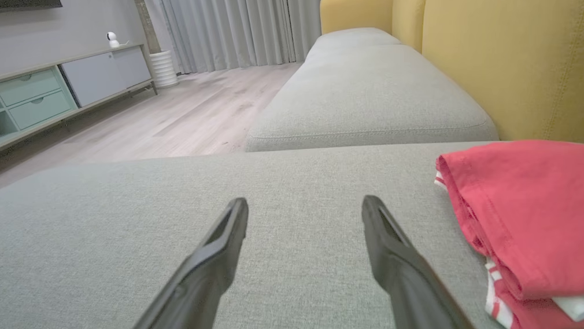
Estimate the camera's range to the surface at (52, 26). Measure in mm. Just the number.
2294
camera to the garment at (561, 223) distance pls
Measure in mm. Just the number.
179
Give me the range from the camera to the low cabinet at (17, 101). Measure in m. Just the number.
1.754
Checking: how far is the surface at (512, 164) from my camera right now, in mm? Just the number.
223
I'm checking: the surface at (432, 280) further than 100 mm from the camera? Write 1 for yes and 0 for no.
0
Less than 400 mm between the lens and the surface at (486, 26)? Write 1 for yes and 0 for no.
0
